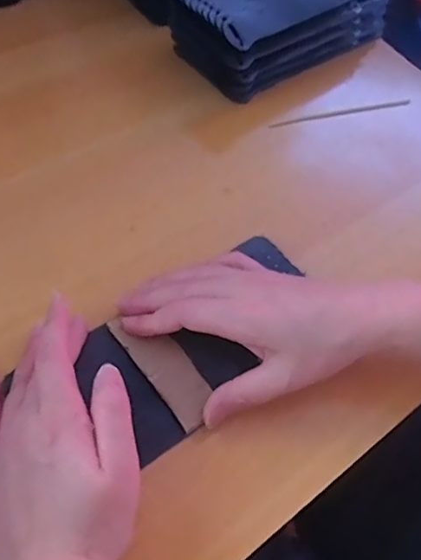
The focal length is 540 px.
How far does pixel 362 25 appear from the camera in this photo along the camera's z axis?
0.520 m

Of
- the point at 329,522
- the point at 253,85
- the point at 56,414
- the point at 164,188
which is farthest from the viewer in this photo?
the point at 253,85

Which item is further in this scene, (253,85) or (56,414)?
(253,85)

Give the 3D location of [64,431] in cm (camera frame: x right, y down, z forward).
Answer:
(-7.1, 7.3, 26.6)

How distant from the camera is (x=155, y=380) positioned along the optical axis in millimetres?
323

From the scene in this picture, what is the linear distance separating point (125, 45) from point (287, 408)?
367 millimetres

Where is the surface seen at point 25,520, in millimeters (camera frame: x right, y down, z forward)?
(-86, 112, 258)

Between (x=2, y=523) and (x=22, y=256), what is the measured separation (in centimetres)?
17.9

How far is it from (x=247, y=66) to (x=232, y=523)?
351 millimetres

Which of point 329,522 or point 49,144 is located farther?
point 49,144

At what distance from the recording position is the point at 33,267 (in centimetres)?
37.7

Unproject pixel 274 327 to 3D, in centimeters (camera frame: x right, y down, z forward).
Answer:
(3.6, 2.7, 29.9)

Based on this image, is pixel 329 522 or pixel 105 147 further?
pixel 105 147

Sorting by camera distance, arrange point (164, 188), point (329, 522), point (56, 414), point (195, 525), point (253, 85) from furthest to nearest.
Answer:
point (253, 85) → point (164, 188) → point (329, 522) → point (195, 525) → point (56, 414)

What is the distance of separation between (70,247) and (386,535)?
301 mm

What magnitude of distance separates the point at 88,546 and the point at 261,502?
0.102 metres

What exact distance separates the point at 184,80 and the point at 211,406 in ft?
1.037

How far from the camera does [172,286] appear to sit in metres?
0.340

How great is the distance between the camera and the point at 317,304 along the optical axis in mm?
304

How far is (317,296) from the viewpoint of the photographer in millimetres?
307

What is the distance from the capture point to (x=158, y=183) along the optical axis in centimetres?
42.4

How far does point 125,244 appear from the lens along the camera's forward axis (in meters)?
0.390

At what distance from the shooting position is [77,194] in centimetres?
41.2
